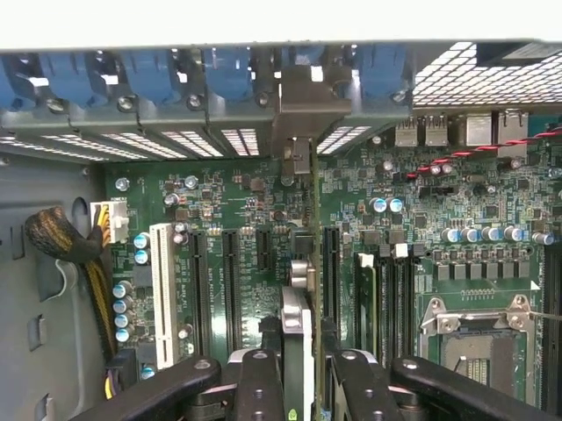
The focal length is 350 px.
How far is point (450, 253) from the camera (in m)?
0.218
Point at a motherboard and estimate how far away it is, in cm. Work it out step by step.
Position in the image: (435, 236)
Edges: (112, 272), (543, 272)
Size in pixels = 543 - 112 = 431 px
Physical size ≈ 27.4 cm
Depth = focal length · physical size / size in pixels = 350 · 27.4 / 431 = 22.3 cm
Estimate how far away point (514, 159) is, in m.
0.205
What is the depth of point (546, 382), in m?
0.225
